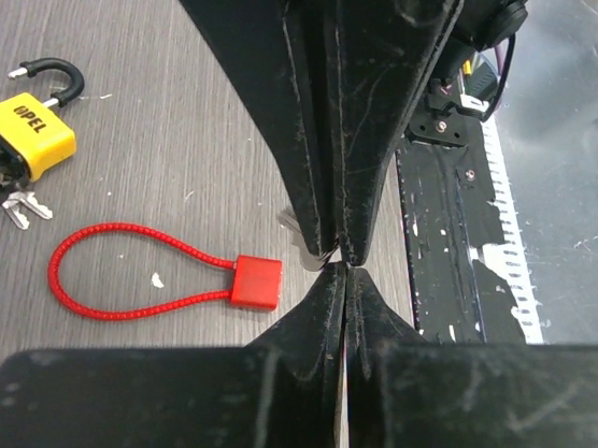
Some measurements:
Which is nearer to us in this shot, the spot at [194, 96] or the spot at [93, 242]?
spot at [93, 242]
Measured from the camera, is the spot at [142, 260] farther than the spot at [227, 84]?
no
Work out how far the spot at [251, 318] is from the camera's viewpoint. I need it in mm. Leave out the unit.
323
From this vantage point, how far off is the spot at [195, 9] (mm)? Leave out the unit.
74
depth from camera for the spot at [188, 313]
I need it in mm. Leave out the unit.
312
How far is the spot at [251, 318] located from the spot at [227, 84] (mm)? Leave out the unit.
195
